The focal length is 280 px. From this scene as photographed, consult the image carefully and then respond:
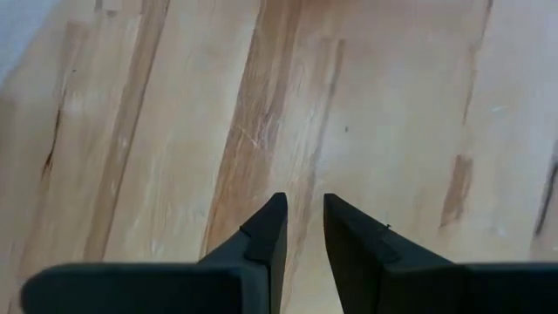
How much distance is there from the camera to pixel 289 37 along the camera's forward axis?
0.185 metres

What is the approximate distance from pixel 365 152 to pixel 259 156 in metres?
0.067

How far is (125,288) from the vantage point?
0.114 ft

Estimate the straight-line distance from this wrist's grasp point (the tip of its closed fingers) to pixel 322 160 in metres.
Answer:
0.071

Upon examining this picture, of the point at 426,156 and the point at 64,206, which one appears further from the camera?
the point at 64,206

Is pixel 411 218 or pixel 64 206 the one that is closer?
pixel 411 218

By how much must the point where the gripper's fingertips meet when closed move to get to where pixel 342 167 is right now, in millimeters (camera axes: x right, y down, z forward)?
(27, -15, 65)

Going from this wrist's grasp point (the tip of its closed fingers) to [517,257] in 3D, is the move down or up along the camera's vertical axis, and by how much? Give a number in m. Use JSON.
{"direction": "down", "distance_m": 0.034}

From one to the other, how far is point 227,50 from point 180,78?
0.131 feet

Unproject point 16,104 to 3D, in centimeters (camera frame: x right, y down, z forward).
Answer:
(-21.6, -4.5, 22.8)

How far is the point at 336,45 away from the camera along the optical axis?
178 millimetres

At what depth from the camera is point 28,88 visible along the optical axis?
0.226 metres

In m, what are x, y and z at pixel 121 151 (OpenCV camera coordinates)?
(-0.117, -0.006, 0.206)

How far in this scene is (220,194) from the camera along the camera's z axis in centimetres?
18.9

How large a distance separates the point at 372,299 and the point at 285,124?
0.134 m

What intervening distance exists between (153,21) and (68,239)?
17.5cm

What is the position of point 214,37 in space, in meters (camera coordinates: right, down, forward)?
(-0.046, -0.085, 0.196)

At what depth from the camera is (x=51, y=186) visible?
0.217 m

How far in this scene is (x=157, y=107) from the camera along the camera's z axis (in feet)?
0.664

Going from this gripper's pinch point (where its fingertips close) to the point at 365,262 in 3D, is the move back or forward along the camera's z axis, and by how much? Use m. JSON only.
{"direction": "back", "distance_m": 0.046}

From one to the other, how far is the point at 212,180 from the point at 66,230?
4.90 inches

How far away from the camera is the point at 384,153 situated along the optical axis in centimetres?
16.9

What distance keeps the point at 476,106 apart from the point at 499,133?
0.062 ft

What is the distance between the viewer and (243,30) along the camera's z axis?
0.192 m

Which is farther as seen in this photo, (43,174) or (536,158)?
(43,174)
